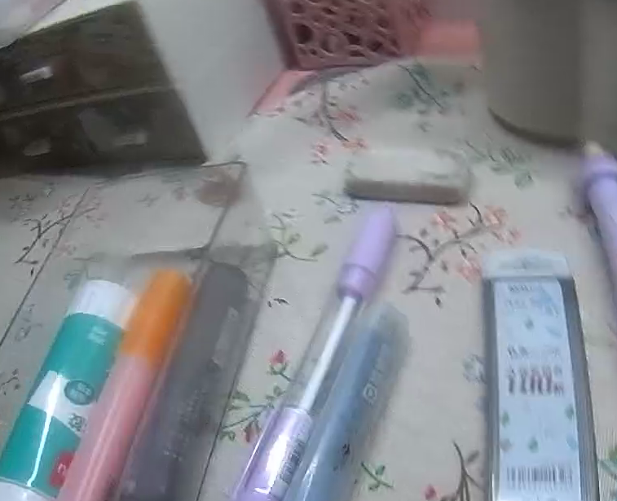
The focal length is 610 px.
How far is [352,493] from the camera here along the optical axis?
0.539 ft

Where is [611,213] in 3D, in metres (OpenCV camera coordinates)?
(0.109, -0.018, 0.201)

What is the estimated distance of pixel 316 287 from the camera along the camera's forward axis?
0.227 meters

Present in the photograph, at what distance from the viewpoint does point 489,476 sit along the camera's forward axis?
0.505 ft

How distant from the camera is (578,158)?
245 millimetres

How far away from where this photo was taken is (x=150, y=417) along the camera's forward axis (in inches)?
7.02

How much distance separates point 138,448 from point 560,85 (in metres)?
0.212

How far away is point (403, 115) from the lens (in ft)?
0.960

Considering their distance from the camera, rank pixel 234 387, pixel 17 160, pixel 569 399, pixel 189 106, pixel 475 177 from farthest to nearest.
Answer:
1. pixel 17 160
2. pixel 189 106
3. pixel 475 177
4. pixel 234 387
5. pixel 569 399

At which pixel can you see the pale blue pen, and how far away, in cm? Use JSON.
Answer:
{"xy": [308, 474], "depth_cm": 15.3}

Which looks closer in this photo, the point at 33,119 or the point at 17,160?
the point at 33,119

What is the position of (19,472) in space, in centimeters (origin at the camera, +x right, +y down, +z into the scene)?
(-8.9, 6.4, 16.1)

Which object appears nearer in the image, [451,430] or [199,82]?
[451,430]

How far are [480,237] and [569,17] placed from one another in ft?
0.313

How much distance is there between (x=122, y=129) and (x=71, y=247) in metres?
0.068

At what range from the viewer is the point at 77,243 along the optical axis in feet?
0.930

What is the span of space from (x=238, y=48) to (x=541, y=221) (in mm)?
183

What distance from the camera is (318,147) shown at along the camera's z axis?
0.949ft
